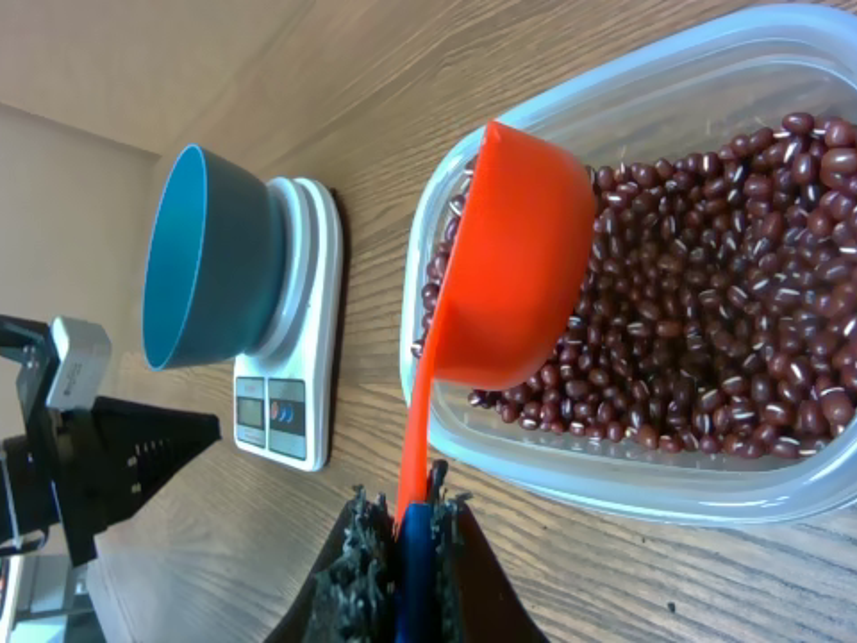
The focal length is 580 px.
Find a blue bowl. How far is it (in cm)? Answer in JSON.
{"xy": [213, 275], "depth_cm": 36.2}
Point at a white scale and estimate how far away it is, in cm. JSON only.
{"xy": [281, 411], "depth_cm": 43.0}
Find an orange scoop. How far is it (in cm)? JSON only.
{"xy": [520, 259], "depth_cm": 13.1}
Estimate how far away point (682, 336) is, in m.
0.179
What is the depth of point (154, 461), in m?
0.361
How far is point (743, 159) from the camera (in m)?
0.167
